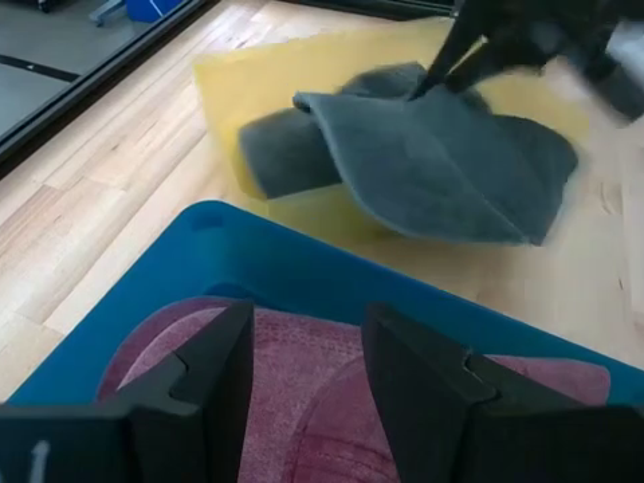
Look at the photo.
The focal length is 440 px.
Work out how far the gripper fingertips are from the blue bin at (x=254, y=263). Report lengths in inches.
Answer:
7.1
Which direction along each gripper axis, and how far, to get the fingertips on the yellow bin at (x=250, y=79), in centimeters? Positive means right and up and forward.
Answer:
-3.5, 6.6, 42.7
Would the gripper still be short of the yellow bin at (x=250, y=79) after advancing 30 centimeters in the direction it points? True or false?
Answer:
true
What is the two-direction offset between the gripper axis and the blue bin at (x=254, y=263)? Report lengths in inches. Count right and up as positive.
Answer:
-0.8, -2.1
